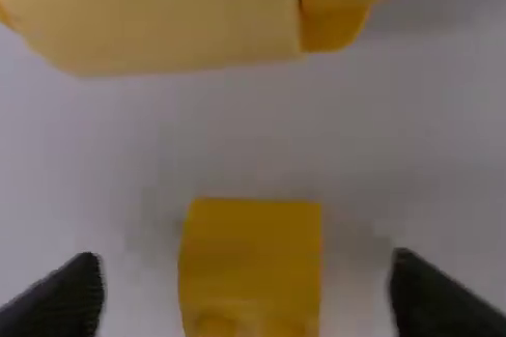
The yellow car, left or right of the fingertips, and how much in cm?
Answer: 0.9 cm to the left
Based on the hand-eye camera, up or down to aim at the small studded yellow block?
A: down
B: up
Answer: B
